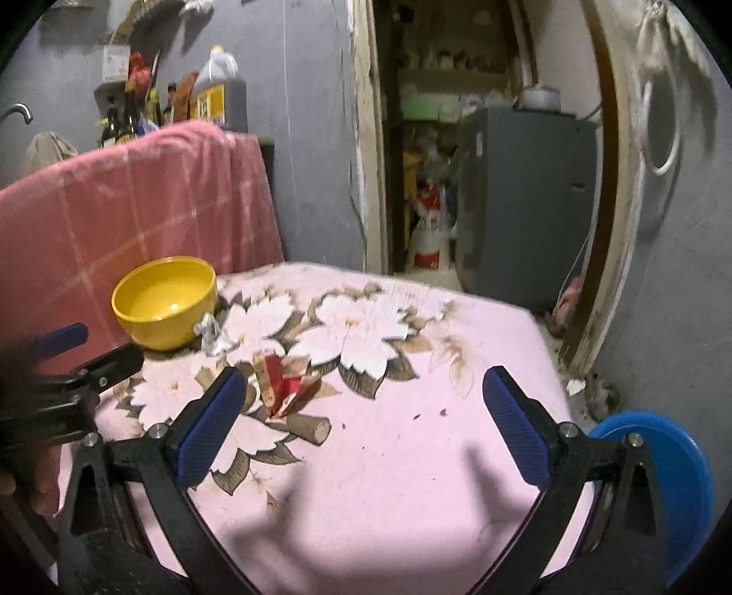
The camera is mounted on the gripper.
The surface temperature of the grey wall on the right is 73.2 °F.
Q: Check which of the grey cabinet near (525, 201) and the small brown roll near (311, 425) is farther from the camera. Use a full sentence.
A: Between the grey cabinet near (525, 201) and the small brown roll near (311, 425), the more distant from the lens is the grey cabinet.
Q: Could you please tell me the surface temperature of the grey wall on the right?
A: 73.2 °F
Q: Which is closer to where the photo was taken from, the spot near (283, 382) or the spot near (210, 336)? Use a full sentence.
A: When the spot near (283, 382) and the spot near (210, 336) are compared by distance to the camera, the closer is the spot near (283, 382).
Q: Depth to the surface at (411, 242), please. Use a full sentence.
A: In this image, the depth of the surface at (411, 242) is roughly 157.5 cm.
Q: How far is the small brown roll near (311, 425) from the spot near (283, 382)? Use a full sentence.
A: The straight-line distance between the small brown roll near (311, 425) and the spot near (283, 382) is 4.7 cm.
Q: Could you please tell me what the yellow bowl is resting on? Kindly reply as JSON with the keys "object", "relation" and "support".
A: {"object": "yellow bowl", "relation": "on", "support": "table with a floral cover"}
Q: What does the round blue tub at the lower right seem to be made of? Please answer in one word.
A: Plastic
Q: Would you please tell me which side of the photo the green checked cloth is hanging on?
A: The checked cloth is pink rather than green, and it hangs on the left side.
